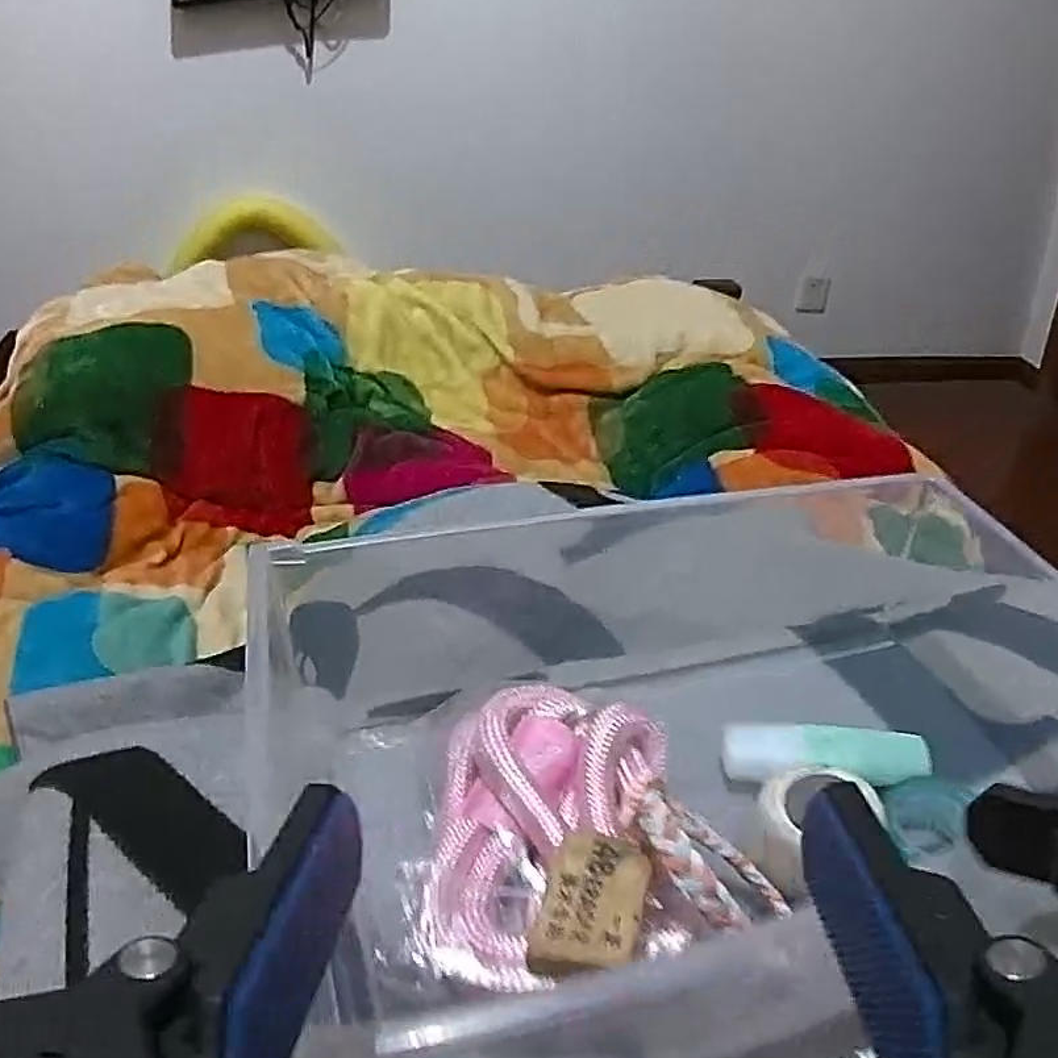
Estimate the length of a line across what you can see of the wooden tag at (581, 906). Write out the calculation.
Real span ≈ 2.3 cm
Edge pixels: (543, 897), (639, 921)
Span in pixels = √((639 - 543)² + (921 - 897)²) = 99 px
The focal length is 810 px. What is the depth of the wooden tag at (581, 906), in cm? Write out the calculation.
Distance from the camera = focal length × real span / span in pixels = 810 × 2.3 / 99 = 18.8 cm
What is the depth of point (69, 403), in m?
0.527
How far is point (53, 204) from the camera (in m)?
1.182
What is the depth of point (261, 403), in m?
0.619
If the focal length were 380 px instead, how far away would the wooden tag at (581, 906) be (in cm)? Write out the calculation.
Distance from the camera = focal length × real span / span in pixels = 380 × 2.3 / 99 = 8.8 cm
